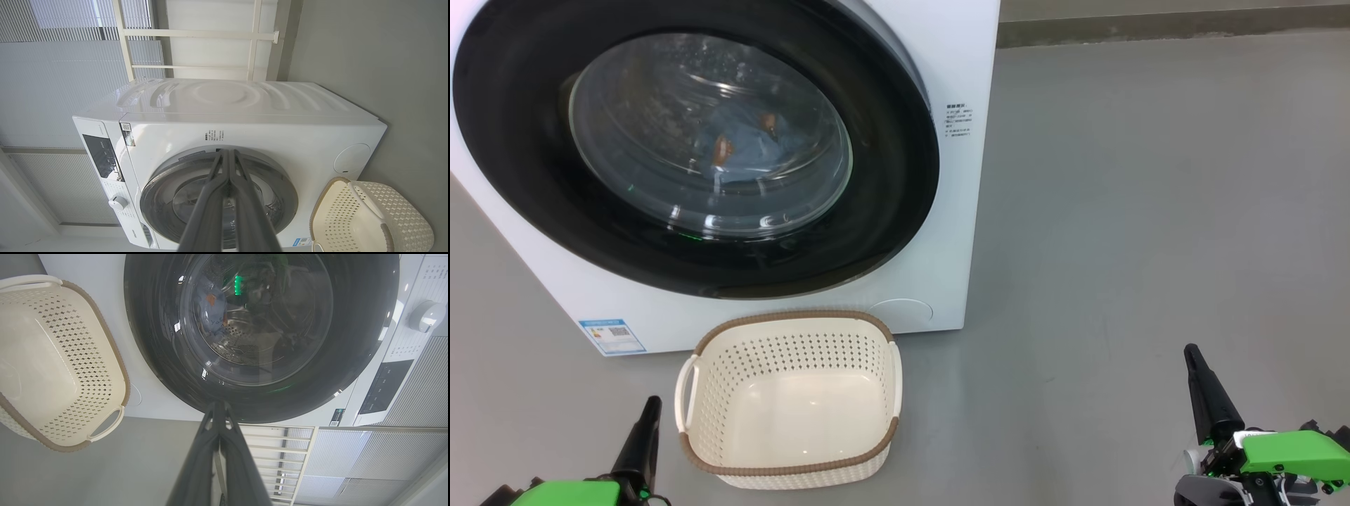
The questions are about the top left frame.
1. When you look at this photo, can you tell me which of the two, the door located at (283, 189) or the spot at (99, 27), is positioned farther away from the camera that took it?
Seen from the camera, of the door located at (283, 189) and the spot at (99, 27) the further one is the spot at (99, 27).
2. Tell me how much more distant the spot at (135, 46) is than the spot at (282, 223).
The spot at (135, 46) is more remote from the camera than the spot at (282, 223) by 51.1 cm.
3. Please verify whether the lens is less than 60 cm from the basket located at (403, 214).
Yes.
